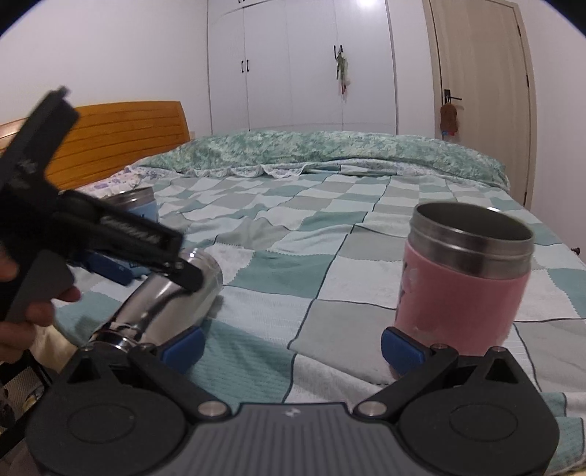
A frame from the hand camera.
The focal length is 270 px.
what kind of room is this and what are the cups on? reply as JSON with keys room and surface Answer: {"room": "bedroom", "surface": "bed with a checked cover"}
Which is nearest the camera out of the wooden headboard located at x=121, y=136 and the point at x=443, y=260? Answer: point at x=443, y=260
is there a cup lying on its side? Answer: Yes, near the hand on the left.
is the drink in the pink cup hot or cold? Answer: Can't tell from a photo.
